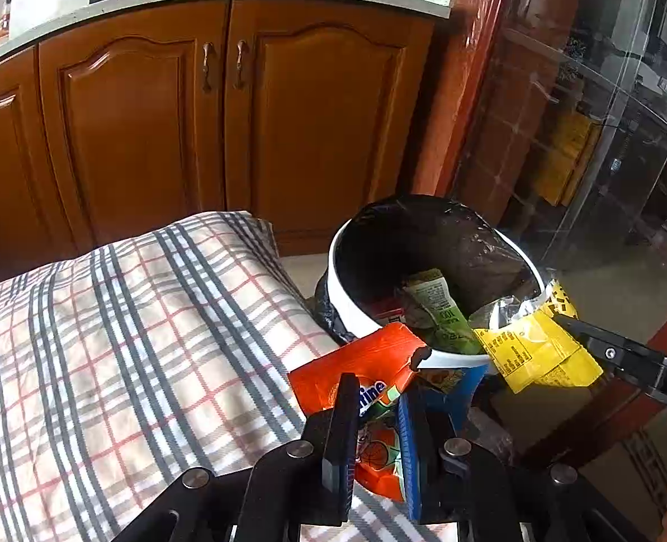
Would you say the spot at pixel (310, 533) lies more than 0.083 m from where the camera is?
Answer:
Yes.
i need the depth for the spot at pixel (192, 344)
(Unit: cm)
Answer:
24.9
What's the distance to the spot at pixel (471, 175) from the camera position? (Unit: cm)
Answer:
74.6
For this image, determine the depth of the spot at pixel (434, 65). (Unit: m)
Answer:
0.722
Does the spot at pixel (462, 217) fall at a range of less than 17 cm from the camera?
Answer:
No.
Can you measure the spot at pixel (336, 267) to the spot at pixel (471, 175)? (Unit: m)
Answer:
0.592
